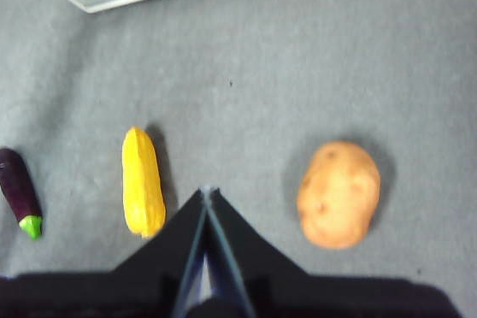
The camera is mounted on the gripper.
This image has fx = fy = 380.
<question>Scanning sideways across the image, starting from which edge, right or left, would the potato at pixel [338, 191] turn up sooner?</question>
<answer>right</answer>
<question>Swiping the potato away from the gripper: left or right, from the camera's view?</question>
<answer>right</answer>
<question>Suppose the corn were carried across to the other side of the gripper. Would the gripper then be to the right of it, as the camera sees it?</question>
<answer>no</answer>
